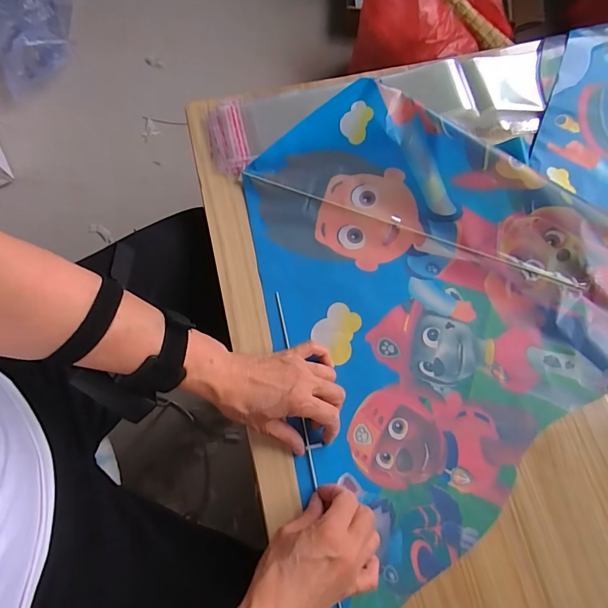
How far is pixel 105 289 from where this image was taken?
0.302 m

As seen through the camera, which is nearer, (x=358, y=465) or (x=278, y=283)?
(x=358, y=465)

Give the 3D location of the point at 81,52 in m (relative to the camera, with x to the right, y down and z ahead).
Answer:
(-0.667, -0.755, 1.193)

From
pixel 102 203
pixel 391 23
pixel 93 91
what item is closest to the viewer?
pixel 391 23

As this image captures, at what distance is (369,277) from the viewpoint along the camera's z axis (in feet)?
1.549

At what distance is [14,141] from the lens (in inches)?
43.92

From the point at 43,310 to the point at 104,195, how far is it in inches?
37.96

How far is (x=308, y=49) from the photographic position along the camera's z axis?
1330 mm

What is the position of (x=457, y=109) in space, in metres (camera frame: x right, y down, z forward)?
(0.196, -0.249, 0.508)

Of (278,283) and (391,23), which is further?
(391,23)

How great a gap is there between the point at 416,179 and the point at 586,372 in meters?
0.291

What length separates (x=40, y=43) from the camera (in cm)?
113.6

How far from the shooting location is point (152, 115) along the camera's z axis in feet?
3.832

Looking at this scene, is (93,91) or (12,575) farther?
(93,91)

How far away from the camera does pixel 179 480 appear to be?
0.870 metres

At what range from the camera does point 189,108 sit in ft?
1.786

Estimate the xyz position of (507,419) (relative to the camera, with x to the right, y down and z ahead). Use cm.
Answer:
(21.6, 12.3, 42.2)

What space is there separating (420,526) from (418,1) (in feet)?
3.464

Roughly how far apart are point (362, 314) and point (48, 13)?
1.527 meters

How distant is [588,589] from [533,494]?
0.294 ft

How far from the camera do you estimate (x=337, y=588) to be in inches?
12.52

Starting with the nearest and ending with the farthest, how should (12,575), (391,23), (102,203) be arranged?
1. (12,575)
2. (391,23)
3. (102,203)

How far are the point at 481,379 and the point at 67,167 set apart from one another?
1.186m
